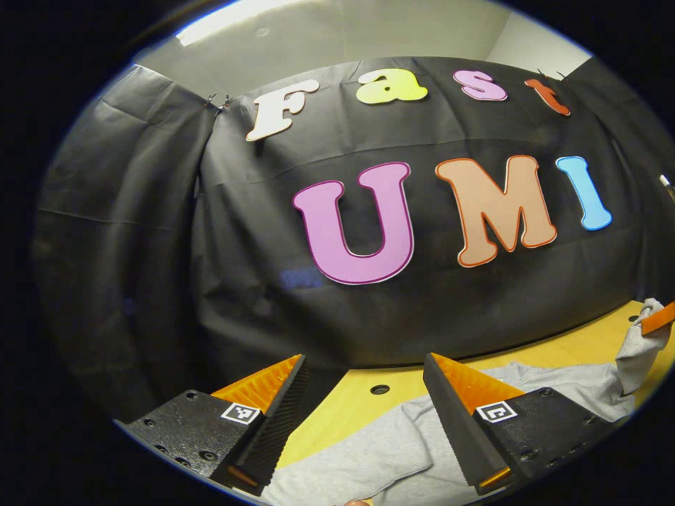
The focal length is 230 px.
- closer to viewer pixel (451, 191) vs pixel (248, 116): Pixel (451, 191).
- distance camera to pixel (476, 292): 485 mm.
- straight-line distance pixel (389, 279) to pixel (272, 230): 365 mm.
- 3D dist pixel (418, 229) to pixel (476, 292): 236 mm.
- camera proximity pixel (224, 166) vs pixel (418, 229): Pixel (418, 229).
- depth reading for pixel (272, 230): 644 mm.
- estimated depth of pixel (389, 279): 548 mm.
- point-to-point distance pixel (248, 116)–pixel (451, 191): 842 mm.
